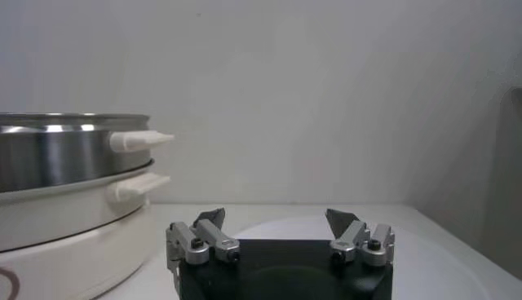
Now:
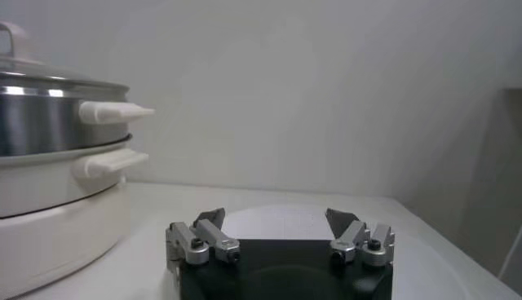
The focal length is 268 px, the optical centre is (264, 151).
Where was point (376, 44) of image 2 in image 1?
[377, 56]
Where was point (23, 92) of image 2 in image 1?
[61, 129]
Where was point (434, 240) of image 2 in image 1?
[451, 244]
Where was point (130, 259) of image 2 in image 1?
[156, 277]
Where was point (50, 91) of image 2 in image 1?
[82, 126]
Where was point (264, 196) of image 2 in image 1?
[279, 210]
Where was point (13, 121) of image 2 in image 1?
[54, 155]
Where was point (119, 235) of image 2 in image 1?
[145, 254]
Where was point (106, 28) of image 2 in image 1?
[122, 62]
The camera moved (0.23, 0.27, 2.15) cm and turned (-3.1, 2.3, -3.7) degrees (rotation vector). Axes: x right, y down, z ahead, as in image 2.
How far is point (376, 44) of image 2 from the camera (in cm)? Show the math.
Match in image 1: (377, 56)
Lens distortion: small
Corrected for the turn = (377, 56) rotated by (3.1, -2.3, 3.7) degrees = (373, 48)
Disparity in y = 48 - 44 = 4 px, too small to triangulate
Estimated depth: about 57.7 cm
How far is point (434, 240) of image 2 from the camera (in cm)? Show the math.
Match in image 1: (451, 244)
Lens distortion: small
Corrected for the turn = (451, 244) rotated by (3.1, -2.3, 3.7) degrees = (427, 237)
Disparity in x = 427 - 434 = -7 px, too small to triangulate
Estimated depth: about 43.4 cm
